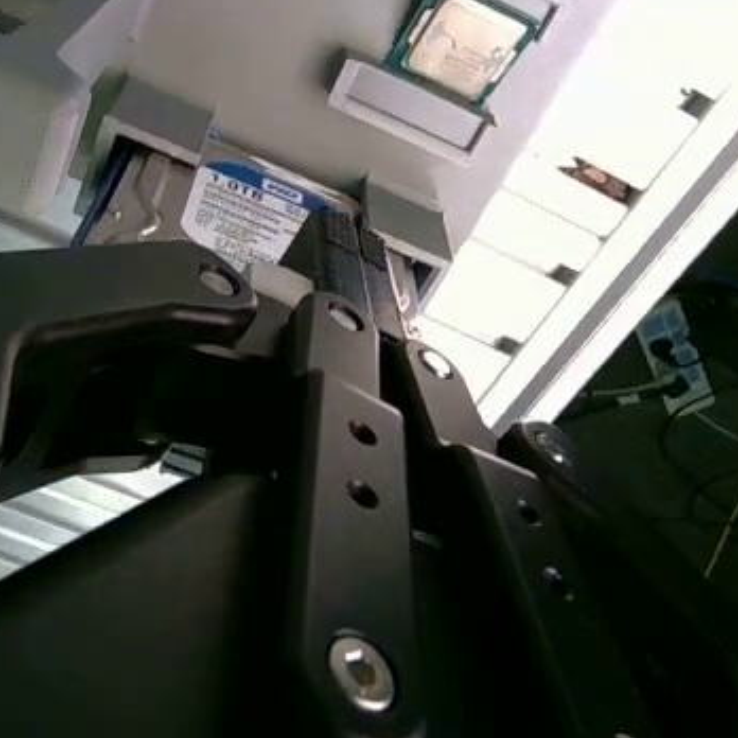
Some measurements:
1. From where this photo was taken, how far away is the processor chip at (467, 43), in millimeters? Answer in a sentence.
The processor chip at (467, 43) has a depth from the camera of 276mm.
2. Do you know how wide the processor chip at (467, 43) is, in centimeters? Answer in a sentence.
The processor chip at (467, 43) has a width of 3.4cm.
